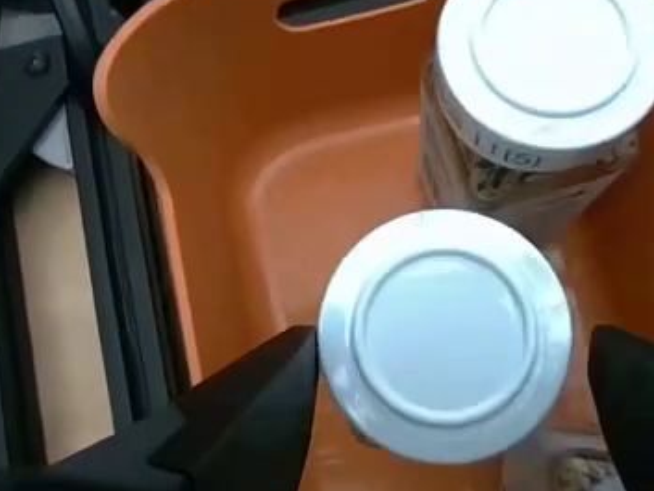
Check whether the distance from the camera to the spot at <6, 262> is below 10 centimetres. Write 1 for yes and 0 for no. 0
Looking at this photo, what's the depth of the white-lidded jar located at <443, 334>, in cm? 10.1
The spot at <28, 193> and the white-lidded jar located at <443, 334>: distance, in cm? 19.6
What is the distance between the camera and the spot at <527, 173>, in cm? 11.8
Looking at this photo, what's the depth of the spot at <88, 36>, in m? 0.212
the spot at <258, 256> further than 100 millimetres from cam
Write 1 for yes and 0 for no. 1
